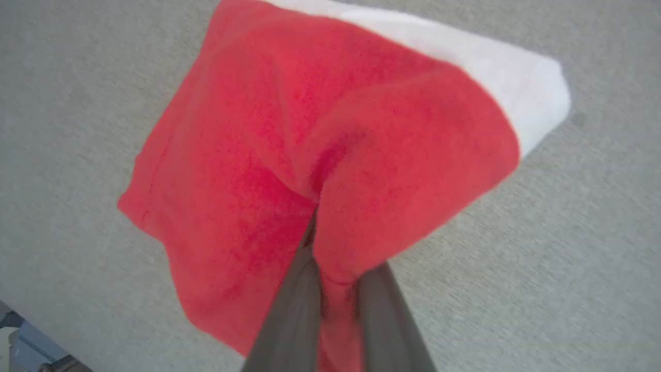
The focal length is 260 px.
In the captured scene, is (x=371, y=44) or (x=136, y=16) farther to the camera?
(x=136, y=16)

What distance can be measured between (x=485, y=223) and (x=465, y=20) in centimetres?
12.9

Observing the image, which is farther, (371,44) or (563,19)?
(563,19)

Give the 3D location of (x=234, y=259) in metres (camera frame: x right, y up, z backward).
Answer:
(-0.053, -0.041, -0.140)

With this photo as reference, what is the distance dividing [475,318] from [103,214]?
0.24 meters

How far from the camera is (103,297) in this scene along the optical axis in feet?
0.54

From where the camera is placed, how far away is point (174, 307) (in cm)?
16.1

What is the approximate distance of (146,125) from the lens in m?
0.15

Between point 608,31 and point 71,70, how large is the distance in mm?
355

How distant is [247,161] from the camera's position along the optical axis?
5.25 inches

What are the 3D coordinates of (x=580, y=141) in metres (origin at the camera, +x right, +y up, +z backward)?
(0.161, 0.029, -0.160)

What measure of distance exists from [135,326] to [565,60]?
0.33 meters

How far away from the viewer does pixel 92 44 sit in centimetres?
15.3

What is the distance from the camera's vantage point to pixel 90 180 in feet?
0.51

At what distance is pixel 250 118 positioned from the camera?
128 mm

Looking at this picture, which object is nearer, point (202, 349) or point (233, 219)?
point (233, 219)

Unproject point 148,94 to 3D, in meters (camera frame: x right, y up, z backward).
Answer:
(-0.113, 0.056, -0.154)

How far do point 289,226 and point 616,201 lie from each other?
0.21 meters

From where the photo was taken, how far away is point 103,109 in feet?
0.51

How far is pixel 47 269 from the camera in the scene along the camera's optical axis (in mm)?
164

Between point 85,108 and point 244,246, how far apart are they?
13.6 centimetres
